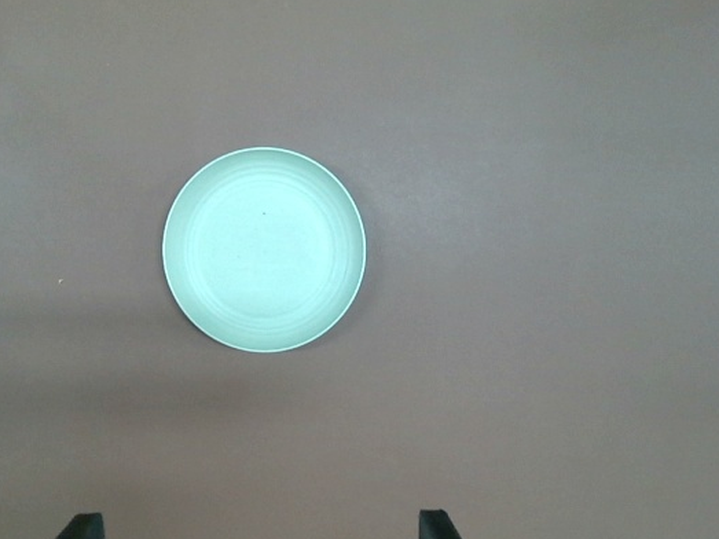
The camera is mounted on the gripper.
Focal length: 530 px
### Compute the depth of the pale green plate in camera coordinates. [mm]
609

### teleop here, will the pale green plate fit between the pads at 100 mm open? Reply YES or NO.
NO

